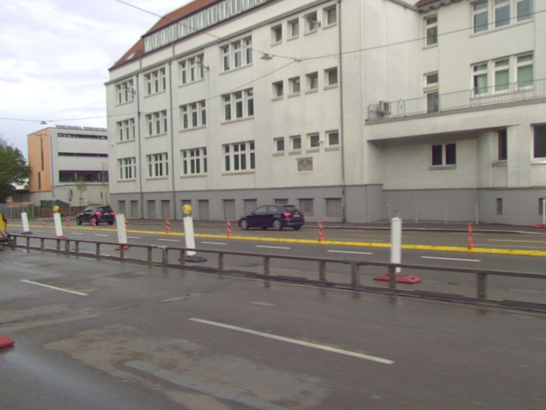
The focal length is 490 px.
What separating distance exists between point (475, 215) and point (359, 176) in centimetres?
669

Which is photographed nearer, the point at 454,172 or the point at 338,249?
the point at 338,249

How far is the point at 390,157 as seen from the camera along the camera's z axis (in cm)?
2932

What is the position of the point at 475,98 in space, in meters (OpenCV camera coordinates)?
(12.44, -6.37, 30.19)

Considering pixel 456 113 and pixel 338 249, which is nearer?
pixel 338 249

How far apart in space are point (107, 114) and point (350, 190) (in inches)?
1264

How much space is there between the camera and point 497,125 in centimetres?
2383

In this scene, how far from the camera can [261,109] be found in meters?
34.6

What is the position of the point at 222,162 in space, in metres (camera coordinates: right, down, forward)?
(-4.01, -3.19, 37.98)

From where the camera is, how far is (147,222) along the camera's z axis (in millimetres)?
46081

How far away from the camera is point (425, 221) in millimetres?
28046

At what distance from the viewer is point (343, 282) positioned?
10.5 metres

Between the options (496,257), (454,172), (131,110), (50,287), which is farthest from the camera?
(131,110)

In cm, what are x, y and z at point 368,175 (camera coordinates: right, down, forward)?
(560, -165, 2877)

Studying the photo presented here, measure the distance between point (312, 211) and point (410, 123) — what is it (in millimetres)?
8373

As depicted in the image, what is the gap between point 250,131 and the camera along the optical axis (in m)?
35.5

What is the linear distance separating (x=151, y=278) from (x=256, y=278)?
2589mm

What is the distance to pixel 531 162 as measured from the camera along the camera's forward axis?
23.1 metres

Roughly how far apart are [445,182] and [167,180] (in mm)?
25270

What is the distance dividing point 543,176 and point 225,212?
22.5 m

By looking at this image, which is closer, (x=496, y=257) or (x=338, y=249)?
(x=496, y=257)

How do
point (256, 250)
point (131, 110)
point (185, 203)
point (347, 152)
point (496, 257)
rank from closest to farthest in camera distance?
point (496, 257) < point (256, 250) < point (347, 152) < point (185, 203) < point (131, 110)

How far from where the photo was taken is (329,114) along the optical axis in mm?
30253
